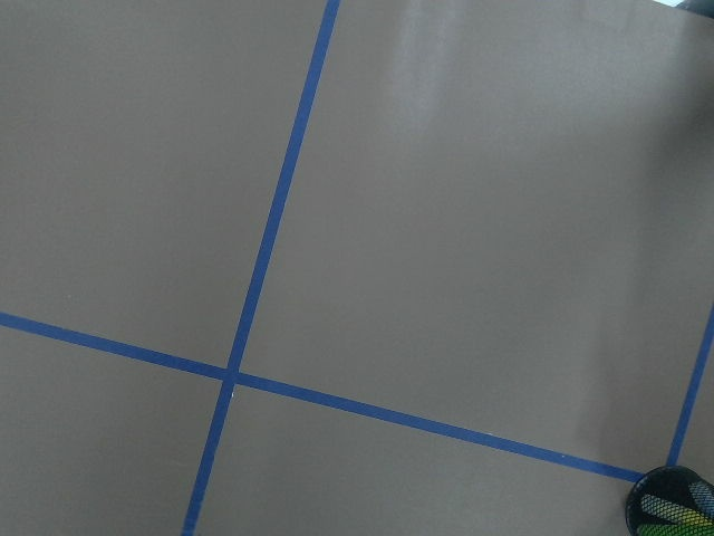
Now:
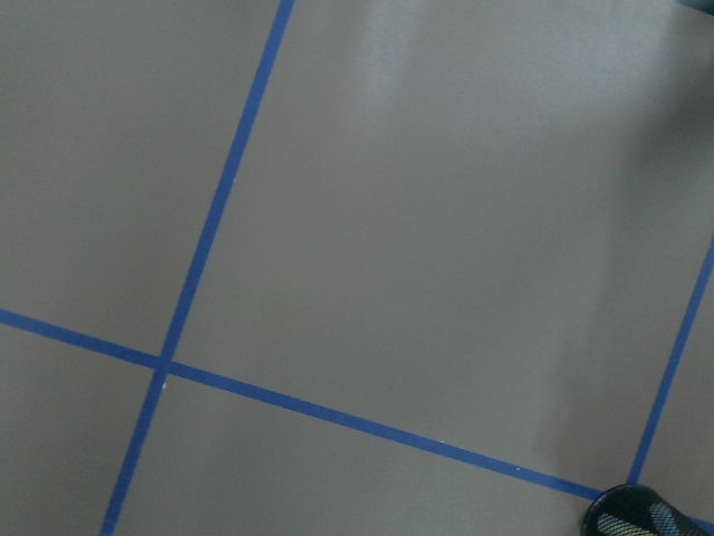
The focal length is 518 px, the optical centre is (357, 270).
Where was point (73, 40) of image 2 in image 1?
[135, 86]
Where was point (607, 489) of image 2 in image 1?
[648, 471]
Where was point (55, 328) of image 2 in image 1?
[132, 348]
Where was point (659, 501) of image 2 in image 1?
[699, 481]
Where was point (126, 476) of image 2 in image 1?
[203, 479]
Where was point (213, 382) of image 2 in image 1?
[277, 389]
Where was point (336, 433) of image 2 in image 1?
[391, 431]
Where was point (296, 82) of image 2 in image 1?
[338, 110]
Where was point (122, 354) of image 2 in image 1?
[193, 368]
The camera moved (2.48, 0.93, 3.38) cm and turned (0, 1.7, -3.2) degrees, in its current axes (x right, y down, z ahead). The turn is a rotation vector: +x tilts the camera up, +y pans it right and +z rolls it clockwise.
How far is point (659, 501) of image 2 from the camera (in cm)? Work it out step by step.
In image 1: (699, 481)
Lens distortion: small
With the camera's turn undone = (699, 481) rotated by (0, -1.7, 3.2) degrees = (665, 495)
Parallax in x = 665 − 659 = 6 px, too small to triangulate
Depth by eye ≈ 41.8 cm
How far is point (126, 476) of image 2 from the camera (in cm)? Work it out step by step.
In image 1: (203, 479)
Lens distortion: small
With the camera's turn undone = (203, 479) rotated by (0, -1.7, 3.2) degrees = (175, 472)
Parallax in x = 175 − 126 = 49 px
Pixels from centre = 175 − 357 = -182 px
Depth = (focal length × move right − pixels from centre × move ahead) ÷ parallax = (518 × 2.48 − (-182) × 3.38) ÷ 49 = (1284.64 − (-615.16)) ÷ 49 = 1899.8 ÷ 49 = 38.8 cm
